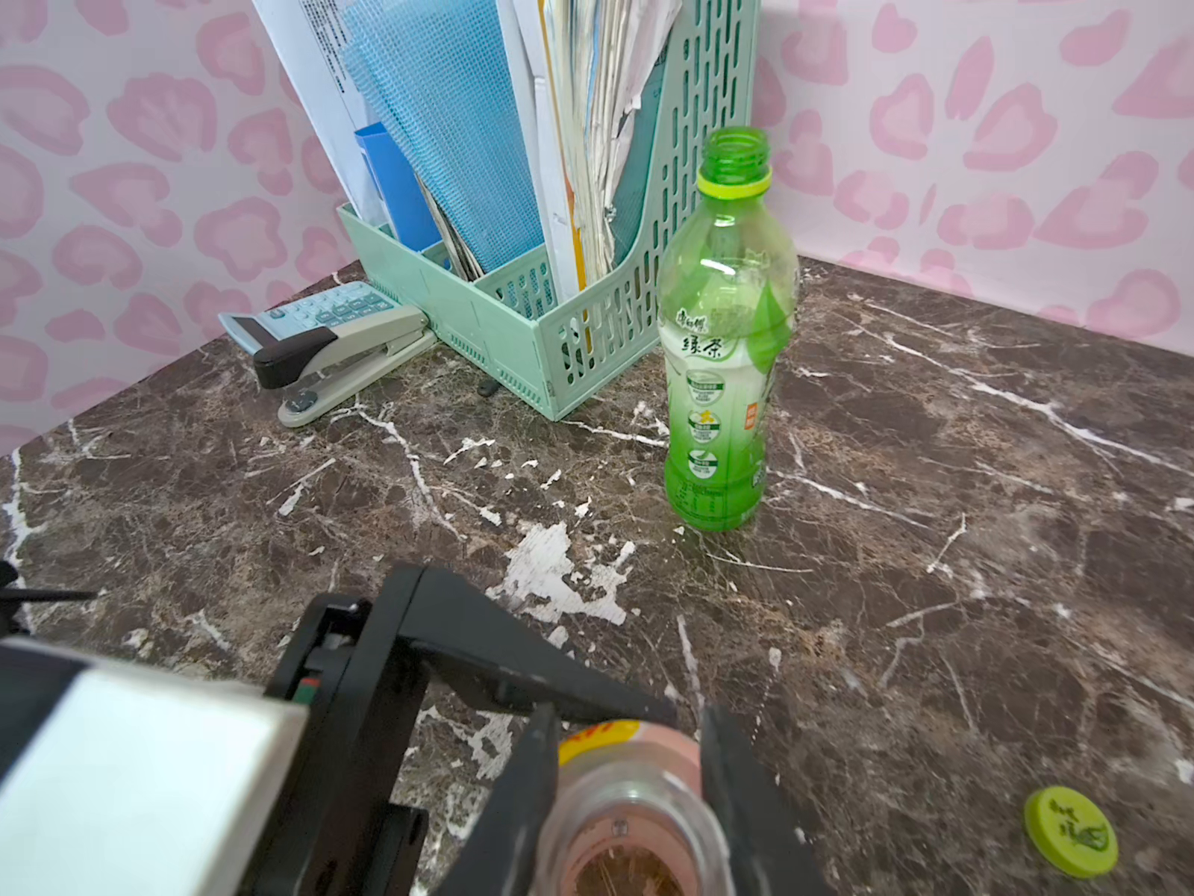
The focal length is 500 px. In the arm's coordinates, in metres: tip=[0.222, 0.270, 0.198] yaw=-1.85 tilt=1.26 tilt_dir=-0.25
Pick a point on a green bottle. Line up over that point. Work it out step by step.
Green bottle: pixel (722, 348)
Spot straight below the gripper: (635, 754)
Gap right in the image: about 0.039 m
Gap up in the image: about 0.164 m
Image right, in the arm's axes = (cos(yaw), sin(yaw)) = (cos(-1.85), sin(-1.85)) = (-0.276, -0.961)
Image up, in the arm's axes = (-sin(yaw), cos(yaw)) = (0.961, -0.276)
Move = gap right * image right + gap up * image up = 0.039 * (-0.276, -0.961) + 0.164 * (0.961, -0.276) = (0.147, -0.083) m
Goal = tip + move = (0.222, 0.270) + (0.147, -0.083) = (0.369, 0.187) m
Length of the move = sqrt(0.147^2 + (-0.083)^2) = 0.169 m
Lined up before moving (within 0.02 m)? 0.169 >= 0.02, so no
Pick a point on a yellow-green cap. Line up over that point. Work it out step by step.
Yellow-green cap: pixel (1070, 831)
Spot straight below the gripper: (635, 754)
Gap right in the image: about 0.180 m
Gap up in the image: about 0.016 m, after correcting for the viewing angle (in raw pixels, the point is below the landing spot)
Image right, in the arm's axes = (cos(yaw), sin(yaw)) = (cos(-1.85), sin(-1.85)) = (-0.276, -0.961)
Image up, in the arm's axes = (-sin(yaw), cos(yaw)) = (0.961, -0.276)
Move = gap right * image right + gap up * image up = 0.180 * (-0.276, -0.961) + 0.016 * (0.961, -0.276) = (-0.034, -0.177) m
Goal = tip + move = (0.222, 0.270) + (-0.034, -0.177) = (0.188, 0.093) m
Length of the move = sqrt((-0.034)^2 + (-0.177)^2) = 0.180 m
Lined up before moving (within 0.02 m)? 0.180 >= 0.02, so no
